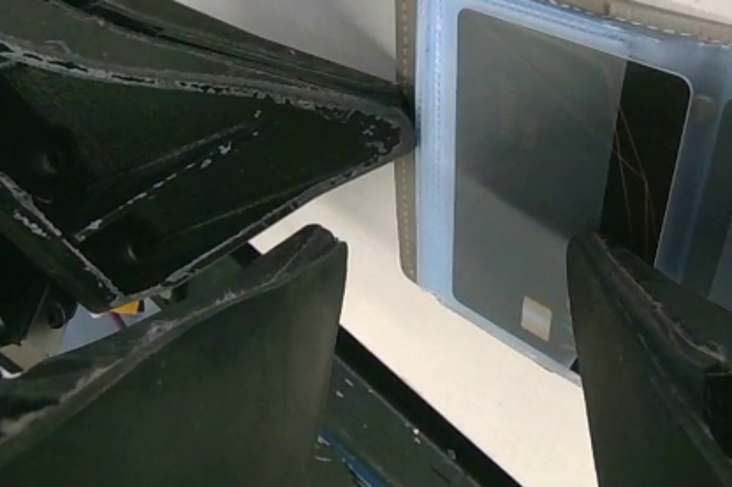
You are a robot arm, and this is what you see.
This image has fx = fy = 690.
Splitting the image with a vertical line between the grey card seen at (518, 178) and the black card seen at (651, 143), is the black card seen at (651, 143) in the right or left part?
right
Which way would a fan aimed from the grey card seen at (518, 178) at the black card seen at (651, 143) push the air, right or left as seen by the camera?
right
